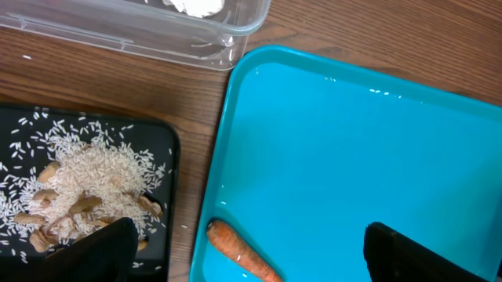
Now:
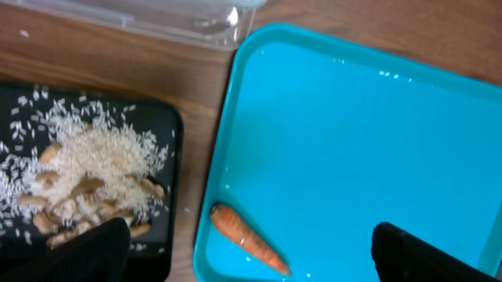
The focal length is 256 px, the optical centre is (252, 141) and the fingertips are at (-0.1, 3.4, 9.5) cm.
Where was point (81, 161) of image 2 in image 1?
[79, 180]
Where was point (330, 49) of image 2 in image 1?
[322, 68]
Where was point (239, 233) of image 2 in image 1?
[236, 250]
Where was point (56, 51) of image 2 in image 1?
[57, 73]
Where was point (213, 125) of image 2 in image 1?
[210, 143]
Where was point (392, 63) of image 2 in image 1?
[383, 81]
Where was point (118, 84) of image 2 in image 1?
[117, 103]
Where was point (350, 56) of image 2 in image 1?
[341, 74]
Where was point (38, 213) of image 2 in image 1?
[35, 232]
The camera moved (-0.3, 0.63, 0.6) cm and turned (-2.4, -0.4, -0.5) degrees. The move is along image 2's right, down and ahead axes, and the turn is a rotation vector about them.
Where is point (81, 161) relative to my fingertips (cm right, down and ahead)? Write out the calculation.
In image 1: (79, 180)
Lens distortion: small
Corrected for the turn = (79, 180) rotated by (2.4, 0.4, 0.5) degrees = (82, 167)
Disparity in y = 167 - 161 = 6 px, too small to triangulate
Depth by eye ≈ 24.4 cm
Right of the camera ≈ -16.5 cm
Down from the camera ≈ 2.0 cm
Offset = (right, down, depth) - fingertips = (-16.5, 2.0, 24.4) - (-0.1, 3.4, 9.5) = (-16.4, -1.4, 14.9) cm
Is that point where the fingertips would close? no
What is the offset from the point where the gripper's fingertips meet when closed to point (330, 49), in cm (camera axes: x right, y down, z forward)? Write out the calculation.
In image 1: (322, 68)
Lens distortion: small
Corrected for the turn = (322, 68) rotated by (2.4, 0.4, 0.5) degrees = (326, 57)
Disparity in y = 57 - 49 = 8 px, too small to triangulate
Depth by eye ≈ 26.6 cm
Right of the camera = (x - centre x) * depth / focal length = (330 - 252) * 26.6 / 256 = 8.1 cm
Down from the camera = (y - centre y) * depth / focal length = (49 - 141) * 26.6 / 256 = -9.6 cm
Offset = (right, down, depth) - fingertips = (8.1, -9.6, 26.6) - (-0.1, 3.4, 9.5) = (8.2, -13.0, 17.1) cm
Is that point where the fingertips would close? no
